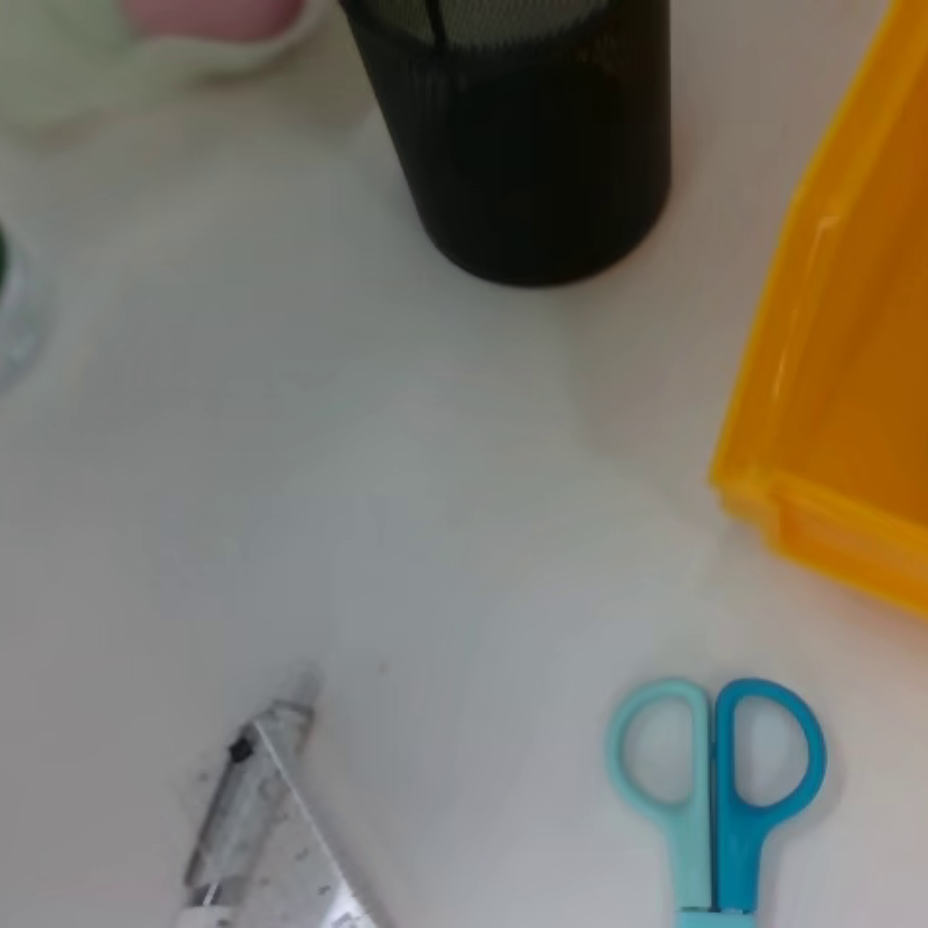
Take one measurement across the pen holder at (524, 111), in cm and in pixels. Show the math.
Actual size ≈ 7.6 cm
Edge pixels: (395, 143), (669, 143)
Size in pixels = 669 − 395 = 274 px
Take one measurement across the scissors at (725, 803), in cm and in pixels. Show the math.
Actual size ≈ 4.3 cm
Edge pixels: (629, 803), (809, 803)
Size in pixels = 809 − 629 = 180 px
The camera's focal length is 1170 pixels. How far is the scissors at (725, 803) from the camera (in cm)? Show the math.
Depth = focal length × actual size ÷ size in pixels = 1170 × 4.3 ÷ 180 = 27.9 cm
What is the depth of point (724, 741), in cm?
28.9
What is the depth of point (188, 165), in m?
0.383
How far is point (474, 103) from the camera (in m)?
0.277
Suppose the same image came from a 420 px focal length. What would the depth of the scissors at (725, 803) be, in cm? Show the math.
Depth = focal length × actual size ÷ size in pixels = 420 × 4.3 ÷ 180 = 10.0 cm
